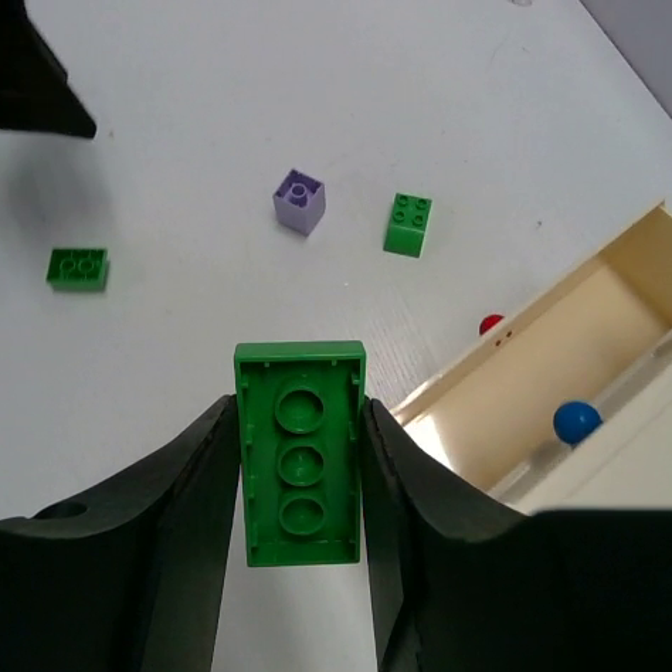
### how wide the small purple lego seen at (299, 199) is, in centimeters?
Approximately 4.4 cm.

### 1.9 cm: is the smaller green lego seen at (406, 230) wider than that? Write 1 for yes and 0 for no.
1

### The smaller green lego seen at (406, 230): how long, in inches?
Approximately 2.0 in.

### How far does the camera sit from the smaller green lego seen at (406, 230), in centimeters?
Approximately 46.7 cm.

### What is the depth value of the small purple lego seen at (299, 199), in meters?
Approximately 0.456 m.

